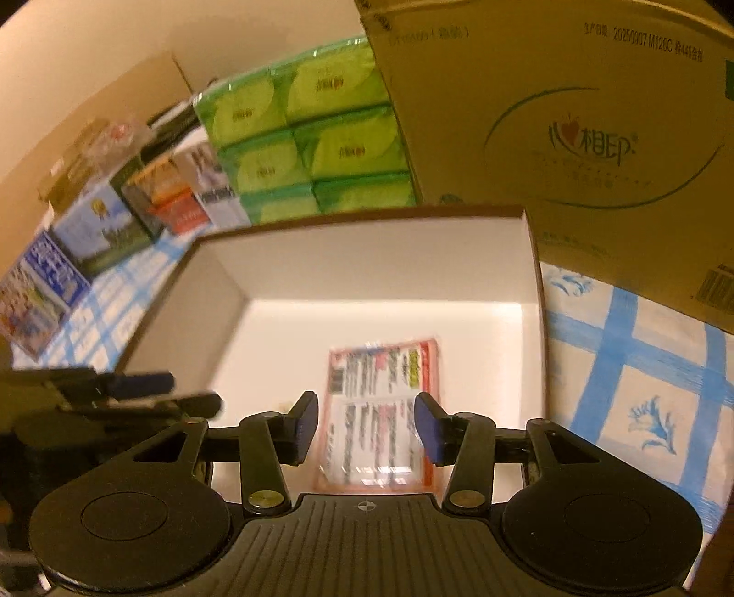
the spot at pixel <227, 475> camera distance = 26.0 cm
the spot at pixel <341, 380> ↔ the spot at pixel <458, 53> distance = 30.9 cm
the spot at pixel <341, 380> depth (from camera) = 32.1 cm
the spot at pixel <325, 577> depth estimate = 3.8 cm
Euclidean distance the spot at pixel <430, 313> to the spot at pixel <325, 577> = 31.0 cm
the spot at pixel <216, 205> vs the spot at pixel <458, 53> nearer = the spot at pixel <458, 53>
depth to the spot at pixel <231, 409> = 34.1 cm
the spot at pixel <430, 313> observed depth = 33.7 cm
